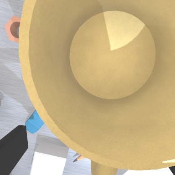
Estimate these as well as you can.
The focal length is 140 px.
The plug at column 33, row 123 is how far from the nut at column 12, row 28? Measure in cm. 8.7 centimeters.
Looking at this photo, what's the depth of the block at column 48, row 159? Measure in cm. 13.1 centimeters.
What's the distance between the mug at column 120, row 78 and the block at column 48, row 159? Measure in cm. 10.2 centimeters.
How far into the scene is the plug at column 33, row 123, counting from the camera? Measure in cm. 13.5 centimeters.
